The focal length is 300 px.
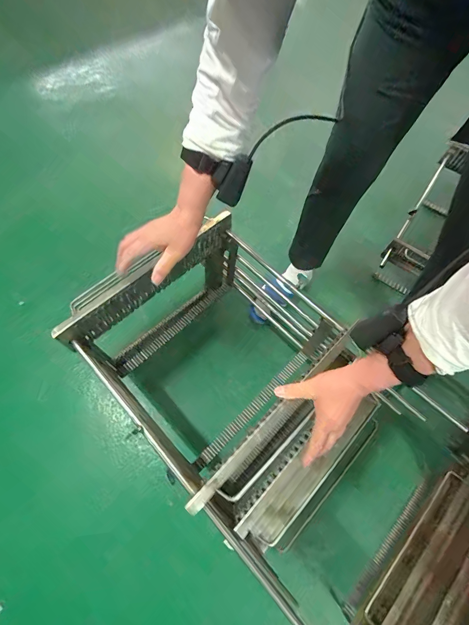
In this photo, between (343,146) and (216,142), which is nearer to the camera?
(216,142)

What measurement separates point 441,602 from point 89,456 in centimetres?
85.6

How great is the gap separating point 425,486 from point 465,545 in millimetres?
260

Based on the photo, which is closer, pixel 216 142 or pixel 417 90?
pixel 216 142

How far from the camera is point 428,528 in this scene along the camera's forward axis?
2.024 feet

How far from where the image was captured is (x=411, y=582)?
0.565m

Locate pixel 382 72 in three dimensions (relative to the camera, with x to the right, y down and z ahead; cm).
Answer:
(26.2, -42.7, 53.9)

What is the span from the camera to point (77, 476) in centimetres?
85.6

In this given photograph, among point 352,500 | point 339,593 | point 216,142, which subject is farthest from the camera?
point 352,500

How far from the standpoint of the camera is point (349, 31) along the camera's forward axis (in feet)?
1.658

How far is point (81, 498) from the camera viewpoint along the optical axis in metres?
0.858

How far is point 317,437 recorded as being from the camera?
475mm

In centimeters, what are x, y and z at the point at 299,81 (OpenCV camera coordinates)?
(11.2, -40.0, 52.7)

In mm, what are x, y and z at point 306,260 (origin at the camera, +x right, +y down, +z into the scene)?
(206, -150, 875)

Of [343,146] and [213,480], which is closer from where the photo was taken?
[213,480]

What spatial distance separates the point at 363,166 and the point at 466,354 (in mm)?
468

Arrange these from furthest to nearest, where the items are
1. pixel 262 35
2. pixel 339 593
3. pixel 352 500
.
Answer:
pixel 352 500, pixel 339 593, pixel 262 35

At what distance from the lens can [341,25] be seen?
1.629 ft

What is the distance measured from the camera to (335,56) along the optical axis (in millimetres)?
521

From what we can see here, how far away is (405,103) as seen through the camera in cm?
55.1

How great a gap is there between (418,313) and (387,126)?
16.54 inches

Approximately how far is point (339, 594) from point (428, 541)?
275 millimetres
